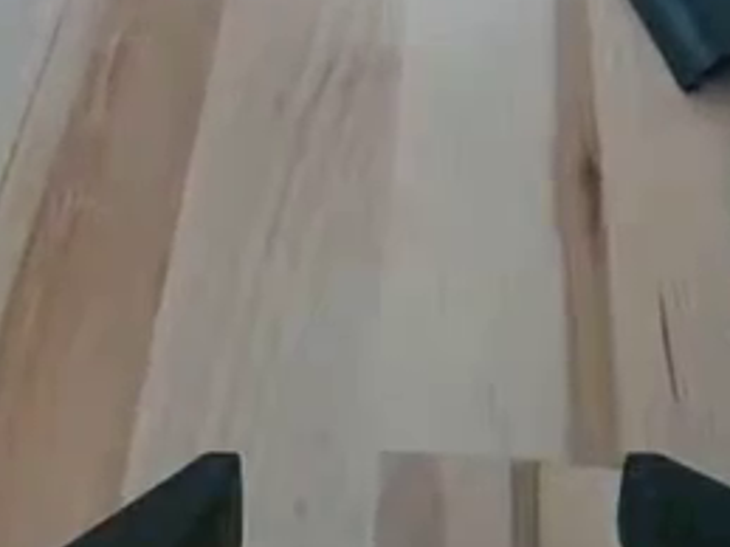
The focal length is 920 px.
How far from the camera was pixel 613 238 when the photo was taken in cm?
18.5

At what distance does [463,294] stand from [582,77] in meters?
0.066

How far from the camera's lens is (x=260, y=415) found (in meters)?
0.161

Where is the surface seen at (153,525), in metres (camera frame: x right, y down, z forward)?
(-0.019, 0.023, 0.082)

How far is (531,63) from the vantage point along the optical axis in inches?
8.40

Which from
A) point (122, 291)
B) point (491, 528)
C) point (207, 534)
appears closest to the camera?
point (207, 534)

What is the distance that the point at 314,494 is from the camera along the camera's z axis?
15.3cm

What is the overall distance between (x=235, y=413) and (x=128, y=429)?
19mm

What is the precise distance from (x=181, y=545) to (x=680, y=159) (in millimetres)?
153

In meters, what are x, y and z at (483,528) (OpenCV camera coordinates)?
(0.020, 0.043, 0.150)

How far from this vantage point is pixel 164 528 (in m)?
0.081

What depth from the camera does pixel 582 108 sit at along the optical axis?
0.674 ft

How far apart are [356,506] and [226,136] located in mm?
88

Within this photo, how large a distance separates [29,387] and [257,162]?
6.6 cm

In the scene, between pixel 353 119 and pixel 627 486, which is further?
pixel 353 119

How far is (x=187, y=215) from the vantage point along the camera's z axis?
0.612 feet

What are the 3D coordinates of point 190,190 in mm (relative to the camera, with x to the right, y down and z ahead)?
(-36, -17, 190)

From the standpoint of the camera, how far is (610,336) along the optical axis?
172 millimetres

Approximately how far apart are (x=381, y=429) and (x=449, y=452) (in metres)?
0.012

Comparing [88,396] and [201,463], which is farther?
[88,396]

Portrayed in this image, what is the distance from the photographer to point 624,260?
0.182 meters

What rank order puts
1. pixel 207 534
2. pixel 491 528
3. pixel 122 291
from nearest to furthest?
pixel 207 534
pixel 491 528
pixel 122 291

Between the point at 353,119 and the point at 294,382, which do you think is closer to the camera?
the point at 294,382
